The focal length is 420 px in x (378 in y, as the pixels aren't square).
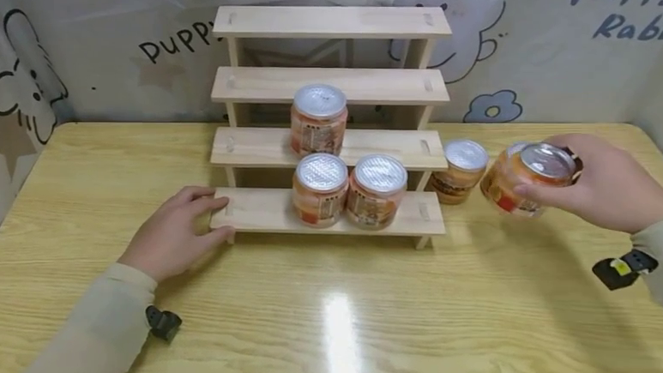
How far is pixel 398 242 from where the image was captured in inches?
23.01

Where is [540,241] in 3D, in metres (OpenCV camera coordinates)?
(0.277, 0.080, 0.616)

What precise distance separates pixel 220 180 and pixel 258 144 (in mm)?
131

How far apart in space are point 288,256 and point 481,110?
0.432m

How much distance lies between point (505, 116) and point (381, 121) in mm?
213

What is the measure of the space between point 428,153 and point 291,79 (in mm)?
206

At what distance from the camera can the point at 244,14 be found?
520 millimetres

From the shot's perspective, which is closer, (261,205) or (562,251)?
(261,205)

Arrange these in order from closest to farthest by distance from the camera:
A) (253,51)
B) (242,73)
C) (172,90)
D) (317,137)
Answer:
1. (317,137)
2. (242,73)
3. (253,51)
4. (172,90)

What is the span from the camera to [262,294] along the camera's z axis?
0.538 meters

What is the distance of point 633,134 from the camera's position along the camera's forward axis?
2.472 feet

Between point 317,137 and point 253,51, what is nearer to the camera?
point 317,137

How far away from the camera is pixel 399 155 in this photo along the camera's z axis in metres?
0.537

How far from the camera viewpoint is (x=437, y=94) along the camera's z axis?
0.532 meters

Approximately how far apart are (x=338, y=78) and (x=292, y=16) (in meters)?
0.109

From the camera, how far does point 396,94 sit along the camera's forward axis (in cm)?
52.4

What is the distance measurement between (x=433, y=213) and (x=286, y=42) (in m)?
0.331

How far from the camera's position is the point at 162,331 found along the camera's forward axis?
1.507ft

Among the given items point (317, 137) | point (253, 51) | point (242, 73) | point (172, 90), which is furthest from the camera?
point (172, 90)

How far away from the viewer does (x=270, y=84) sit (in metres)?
0.530

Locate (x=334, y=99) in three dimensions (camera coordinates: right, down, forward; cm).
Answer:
(0.3, -10.9, 47.2)

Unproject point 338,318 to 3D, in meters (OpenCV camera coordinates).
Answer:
(0.006, 0.173, 0.527)

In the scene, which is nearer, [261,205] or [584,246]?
[261,205]
